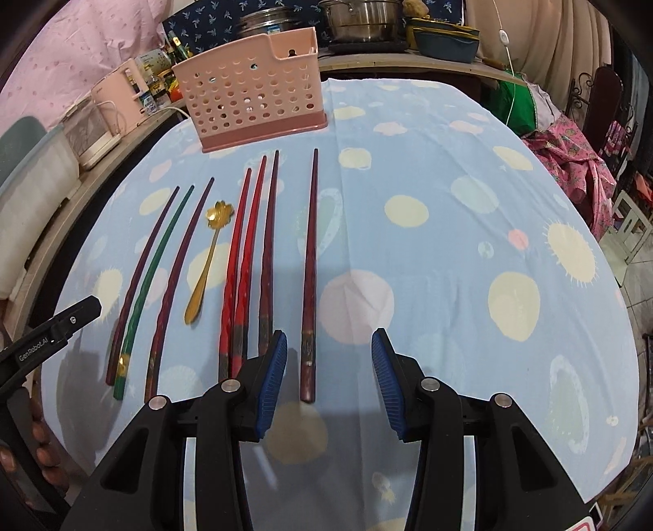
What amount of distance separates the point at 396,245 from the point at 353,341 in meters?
0.073

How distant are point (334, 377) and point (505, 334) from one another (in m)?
0.105

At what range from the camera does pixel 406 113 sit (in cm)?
29.3

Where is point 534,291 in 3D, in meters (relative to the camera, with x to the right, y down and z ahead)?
(0.142, 0.012, 0.131)

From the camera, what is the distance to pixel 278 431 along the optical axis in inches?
4.47

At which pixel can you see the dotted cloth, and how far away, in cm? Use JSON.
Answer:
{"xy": [449, 245], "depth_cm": 16.2}

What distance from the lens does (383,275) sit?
157 millimetres

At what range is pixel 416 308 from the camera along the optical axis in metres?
0.142

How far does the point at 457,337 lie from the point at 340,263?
0.287 feet

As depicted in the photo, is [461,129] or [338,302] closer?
[338,302]

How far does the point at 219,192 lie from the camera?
0.782ft

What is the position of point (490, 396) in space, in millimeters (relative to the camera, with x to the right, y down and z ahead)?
(88, 66, 105)

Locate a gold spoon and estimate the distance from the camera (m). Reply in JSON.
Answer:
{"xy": [196, 300], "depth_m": 0.164}

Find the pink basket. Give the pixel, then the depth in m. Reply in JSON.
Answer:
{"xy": [253, 102], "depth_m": 0.253}

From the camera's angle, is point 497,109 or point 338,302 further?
point 497,109

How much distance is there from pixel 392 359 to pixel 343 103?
1.290 ft

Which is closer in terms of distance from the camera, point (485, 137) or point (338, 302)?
point (338, 302)

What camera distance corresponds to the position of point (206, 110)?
0.835 ft

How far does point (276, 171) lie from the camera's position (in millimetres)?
237

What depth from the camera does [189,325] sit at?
156mm
